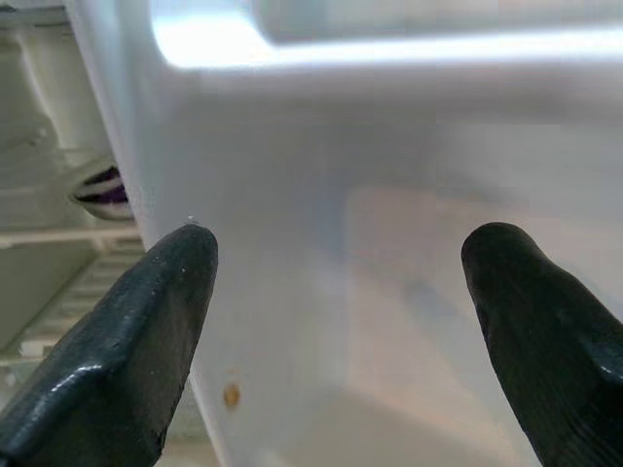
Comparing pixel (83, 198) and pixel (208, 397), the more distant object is pixel (83, 198).
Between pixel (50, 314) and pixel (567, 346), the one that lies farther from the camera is pixel (50, 314).
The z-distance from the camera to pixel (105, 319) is 6.0 cm.
